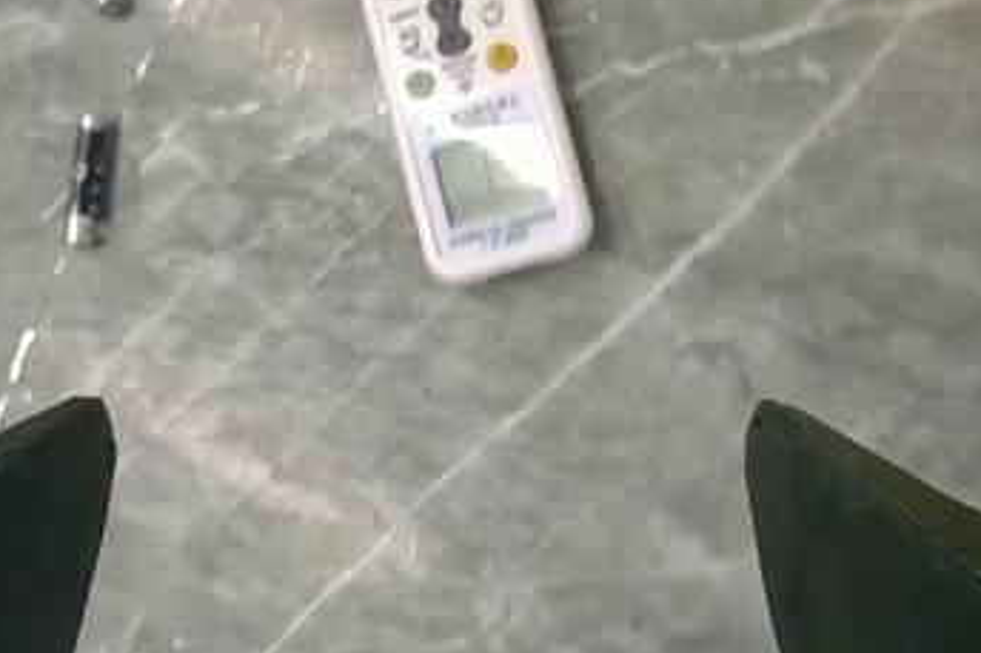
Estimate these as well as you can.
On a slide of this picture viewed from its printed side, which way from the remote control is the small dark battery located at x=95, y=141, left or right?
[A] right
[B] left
[B] left
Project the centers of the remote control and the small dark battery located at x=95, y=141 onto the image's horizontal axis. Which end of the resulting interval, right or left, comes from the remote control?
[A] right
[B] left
[A] right
